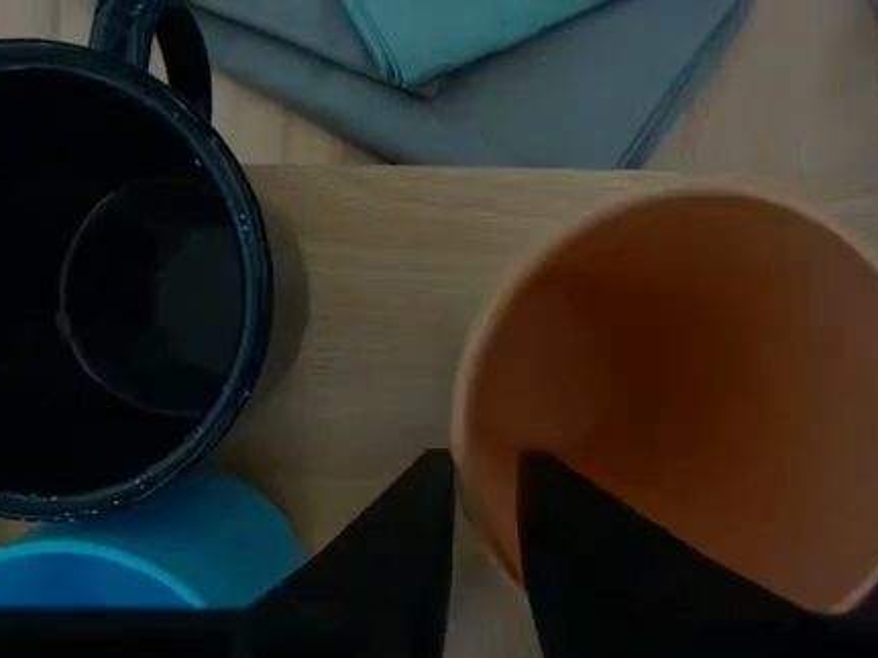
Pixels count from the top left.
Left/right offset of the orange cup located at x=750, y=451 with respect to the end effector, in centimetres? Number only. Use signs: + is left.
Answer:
-6
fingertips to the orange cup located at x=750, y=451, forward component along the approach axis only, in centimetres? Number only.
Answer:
3
